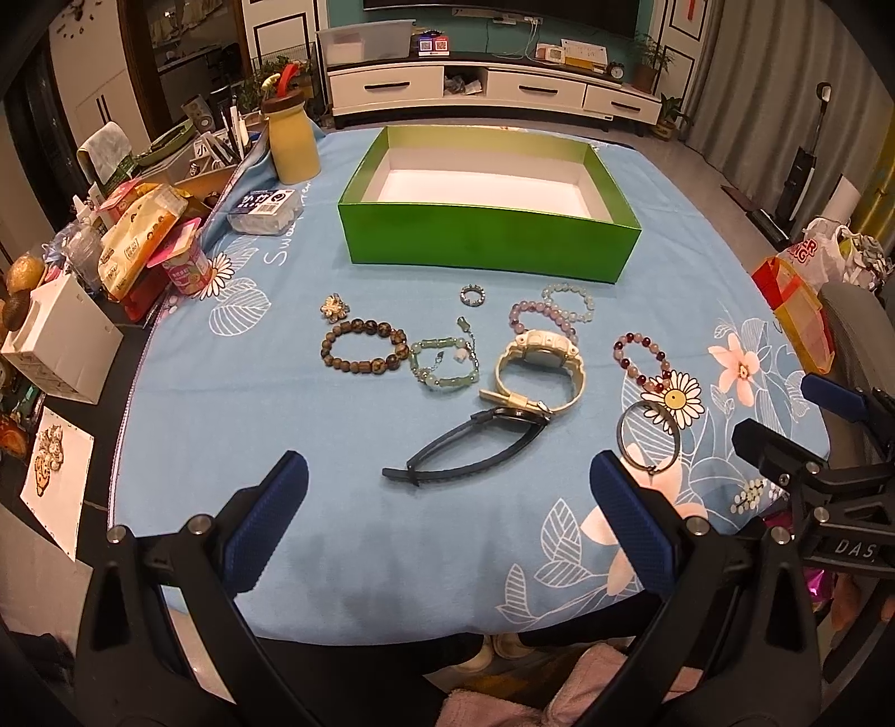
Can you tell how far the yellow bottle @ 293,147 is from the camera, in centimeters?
38.6cm or so.
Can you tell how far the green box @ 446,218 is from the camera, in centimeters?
27.7cm or so.
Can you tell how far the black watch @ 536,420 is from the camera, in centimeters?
23.1cm or so.
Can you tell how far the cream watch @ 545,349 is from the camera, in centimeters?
23.9cm or so.
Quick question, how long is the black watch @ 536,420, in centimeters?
Around 10.5cm long.
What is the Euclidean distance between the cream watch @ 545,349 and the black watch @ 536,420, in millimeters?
Just about 50mm.
